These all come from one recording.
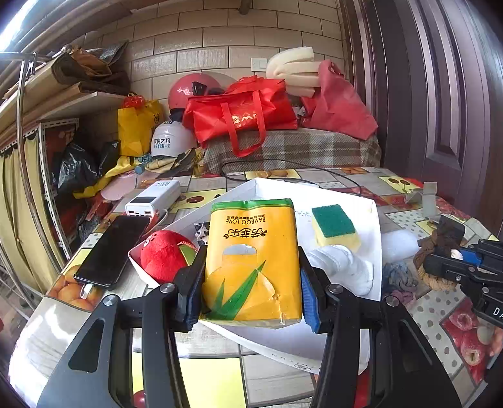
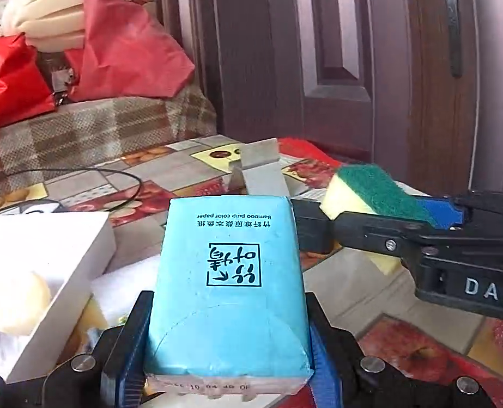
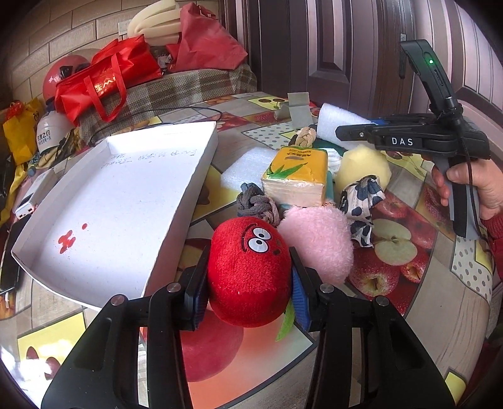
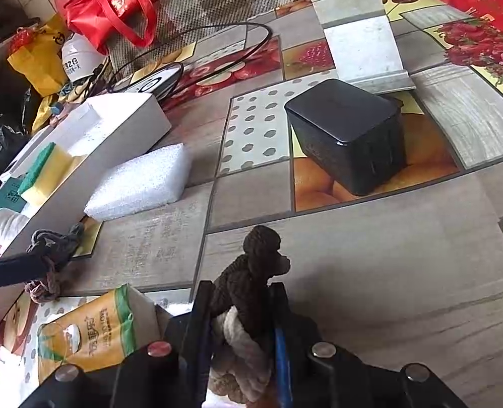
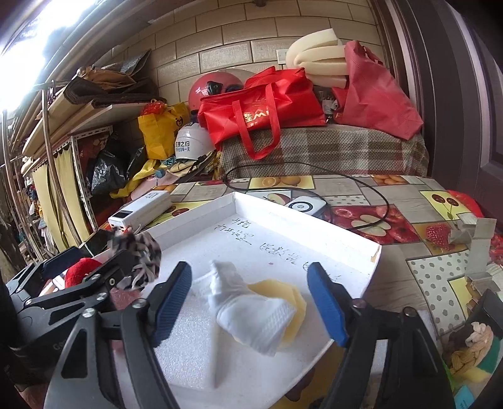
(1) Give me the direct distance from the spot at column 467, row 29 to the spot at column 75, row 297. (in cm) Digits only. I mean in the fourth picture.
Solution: 41.0
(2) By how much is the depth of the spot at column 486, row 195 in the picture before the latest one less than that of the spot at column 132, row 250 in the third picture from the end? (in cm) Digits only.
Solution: 3.9
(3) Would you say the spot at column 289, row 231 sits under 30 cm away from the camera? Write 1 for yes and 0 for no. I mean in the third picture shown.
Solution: 1
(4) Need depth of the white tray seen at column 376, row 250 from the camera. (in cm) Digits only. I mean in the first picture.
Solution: 20.1
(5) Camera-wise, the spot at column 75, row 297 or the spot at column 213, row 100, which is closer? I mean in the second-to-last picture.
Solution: spot at column 75, row 297
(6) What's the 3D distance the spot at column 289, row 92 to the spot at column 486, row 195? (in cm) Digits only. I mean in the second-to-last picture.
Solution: 18.9
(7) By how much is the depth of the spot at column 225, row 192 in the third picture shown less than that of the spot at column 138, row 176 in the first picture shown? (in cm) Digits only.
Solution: 44.1
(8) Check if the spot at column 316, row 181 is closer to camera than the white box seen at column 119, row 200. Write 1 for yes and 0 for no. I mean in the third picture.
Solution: 1
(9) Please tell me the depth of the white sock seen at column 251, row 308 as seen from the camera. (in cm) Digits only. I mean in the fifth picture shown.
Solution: 12.0
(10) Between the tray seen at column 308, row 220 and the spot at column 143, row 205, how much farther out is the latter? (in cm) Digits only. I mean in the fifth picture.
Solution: 12.6
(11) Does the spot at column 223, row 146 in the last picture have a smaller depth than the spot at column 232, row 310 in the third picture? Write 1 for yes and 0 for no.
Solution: 0
